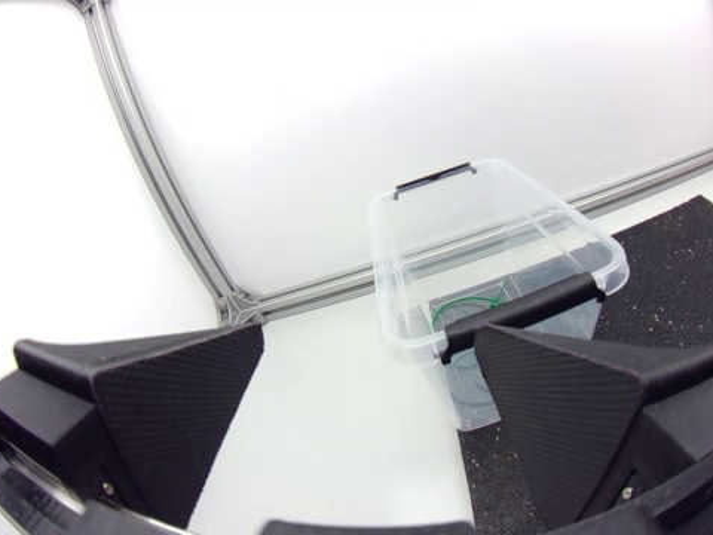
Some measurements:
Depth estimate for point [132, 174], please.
46.6 centimetres
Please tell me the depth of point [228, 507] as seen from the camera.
31.9 centimetres
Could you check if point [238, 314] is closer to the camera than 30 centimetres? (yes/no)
no
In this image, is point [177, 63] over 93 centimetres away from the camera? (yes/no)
no
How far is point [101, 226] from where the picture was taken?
38.1 centimetres
